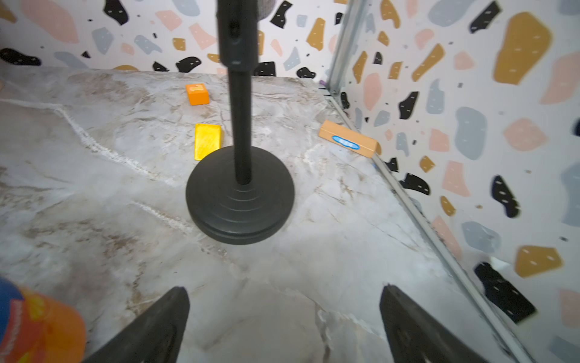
jaw alignment to the yellow block at (208,132) (cm; use signs: + is right and down) = [-9.6, -2.5]
left/right shift for the black stand at (238,197) (cm; use signs: + is right) = -4.7
TCP to the yellow block at (208,132) along tool axis (cm) = 18.2
